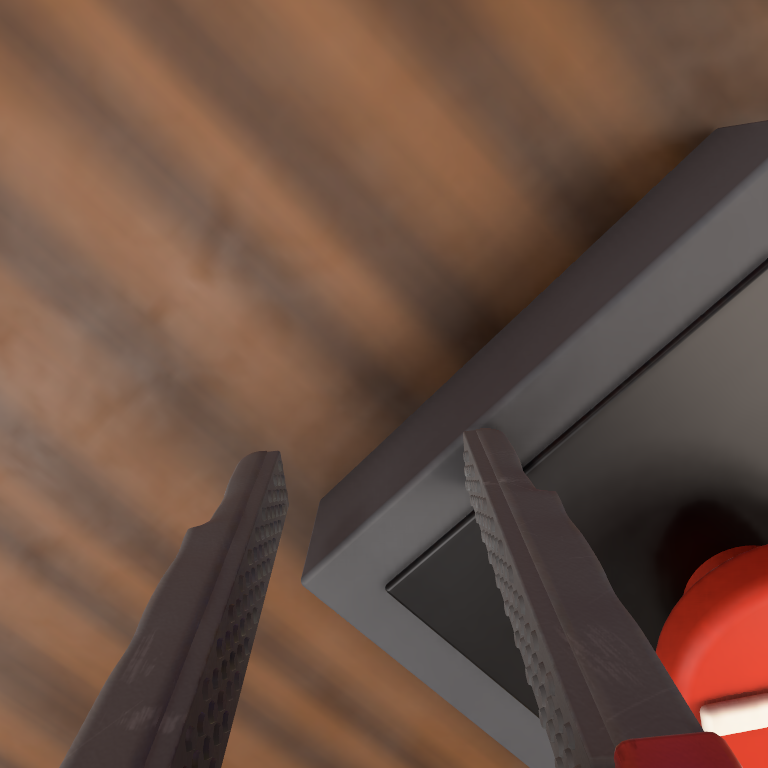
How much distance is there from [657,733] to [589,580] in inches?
1.15

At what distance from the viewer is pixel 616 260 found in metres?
0.169

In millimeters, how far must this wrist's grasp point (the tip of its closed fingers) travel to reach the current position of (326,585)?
42

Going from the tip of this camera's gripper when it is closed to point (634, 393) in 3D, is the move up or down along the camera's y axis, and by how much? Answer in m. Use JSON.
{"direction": "up", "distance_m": 0.021}

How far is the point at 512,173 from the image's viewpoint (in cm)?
19.0

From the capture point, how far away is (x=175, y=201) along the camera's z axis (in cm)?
19.5

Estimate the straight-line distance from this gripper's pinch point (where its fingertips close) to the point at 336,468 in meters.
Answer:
0.060

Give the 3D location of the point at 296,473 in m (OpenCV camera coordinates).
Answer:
(-0.032, 0.033, 0.225)

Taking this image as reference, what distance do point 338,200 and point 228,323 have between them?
0.055 metres

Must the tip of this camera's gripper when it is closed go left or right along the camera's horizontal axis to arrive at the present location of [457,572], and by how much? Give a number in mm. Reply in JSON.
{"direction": "right", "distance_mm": 24}

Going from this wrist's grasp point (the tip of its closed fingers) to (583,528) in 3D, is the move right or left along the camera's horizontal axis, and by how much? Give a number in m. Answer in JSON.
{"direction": "right", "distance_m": 0.058}

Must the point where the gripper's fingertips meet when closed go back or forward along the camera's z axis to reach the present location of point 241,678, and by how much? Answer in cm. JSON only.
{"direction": "back", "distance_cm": 6.2}

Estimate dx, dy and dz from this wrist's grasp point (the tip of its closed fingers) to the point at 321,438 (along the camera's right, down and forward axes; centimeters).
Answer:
(-2.0, -0.3, 5.4)

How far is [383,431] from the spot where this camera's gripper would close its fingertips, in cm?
5.3

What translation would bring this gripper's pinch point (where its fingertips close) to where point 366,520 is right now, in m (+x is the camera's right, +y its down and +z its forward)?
(-0.002, 0.016, 0.009)

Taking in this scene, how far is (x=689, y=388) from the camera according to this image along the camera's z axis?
0.156m

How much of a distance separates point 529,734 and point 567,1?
224 millimetres

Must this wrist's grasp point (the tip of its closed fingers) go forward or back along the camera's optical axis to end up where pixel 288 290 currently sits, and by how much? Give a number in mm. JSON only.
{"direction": "forward", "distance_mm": 37}

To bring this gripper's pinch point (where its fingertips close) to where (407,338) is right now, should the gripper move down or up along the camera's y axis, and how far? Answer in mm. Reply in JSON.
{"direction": "up", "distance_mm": 38}

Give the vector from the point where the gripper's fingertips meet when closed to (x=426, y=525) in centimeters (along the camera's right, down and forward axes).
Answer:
(1.5, 1.7, 0.7)
